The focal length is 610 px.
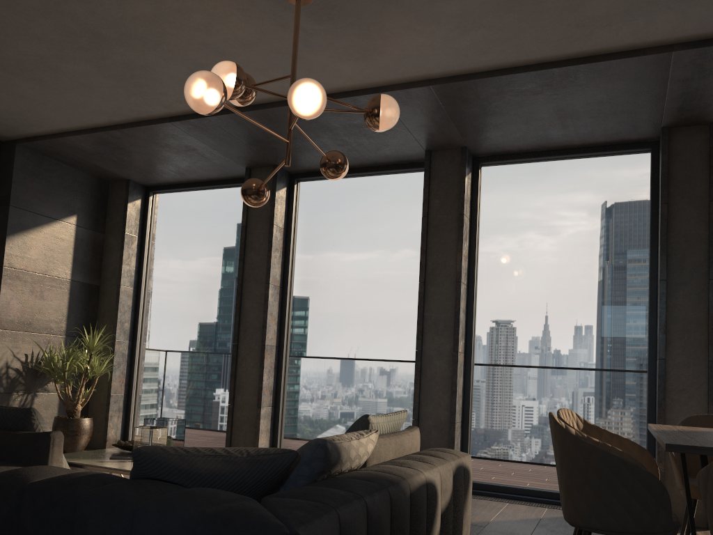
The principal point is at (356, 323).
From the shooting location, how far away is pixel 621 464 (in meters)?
2.34

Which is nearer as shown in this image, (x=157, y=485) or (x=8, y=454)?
(x=157, y=485)

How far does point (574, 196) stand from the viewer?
17.3ft

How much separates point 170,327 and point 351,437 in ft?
16.3

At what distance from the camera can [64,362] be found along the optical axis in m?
5.96

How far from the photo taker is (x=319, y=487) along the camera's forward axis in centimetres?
188

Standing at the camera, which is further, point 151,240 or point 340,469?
point 151,240

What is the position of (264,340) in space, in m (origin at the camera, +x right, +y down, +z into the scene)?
(-0.89, 0.17, 6.00)

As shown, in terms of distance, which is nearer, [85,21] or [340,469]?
[340,469]

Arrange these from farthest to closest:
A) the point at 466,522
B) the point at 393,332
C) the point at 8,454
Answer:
the point at 393,332 > the point at 466,522 > the point at 8,454

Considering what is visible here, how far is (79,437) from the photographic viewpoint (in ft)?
19.9

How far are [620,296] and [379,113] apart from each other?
287 cm

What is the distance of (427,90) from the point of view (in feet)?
14.4

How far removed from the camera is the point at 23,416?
221 centimetres

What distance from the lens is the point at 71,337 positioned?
21.7 ft

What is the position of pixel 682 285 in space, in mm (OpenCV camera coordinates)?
(2460, -287, 4647)

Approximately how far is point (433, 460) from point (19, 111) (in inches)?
189

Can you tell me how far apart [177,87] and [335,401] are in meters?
3.08

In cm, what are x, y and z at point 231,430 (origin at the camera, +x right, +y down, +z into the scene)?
(-123, 105, 606)

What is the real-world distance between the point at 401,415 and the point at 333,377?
2.88 metres

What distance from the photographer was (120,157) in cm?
620

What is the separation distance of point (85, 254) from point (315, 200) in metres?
2.65

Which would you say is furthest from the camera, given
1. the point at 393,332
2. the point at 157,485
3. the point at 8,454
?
the point at 393,332
